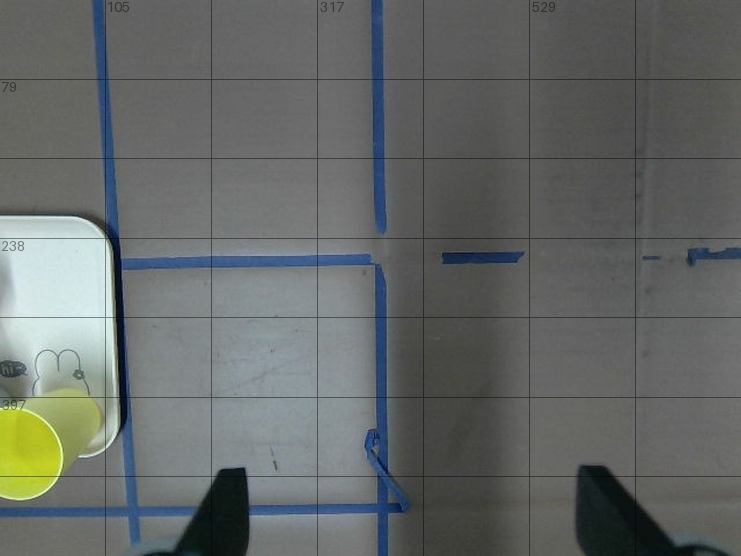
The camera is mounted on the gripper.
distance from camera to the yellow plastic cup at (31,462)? 0.459 m.
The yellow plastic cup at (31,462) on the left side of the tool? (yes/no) Yes.
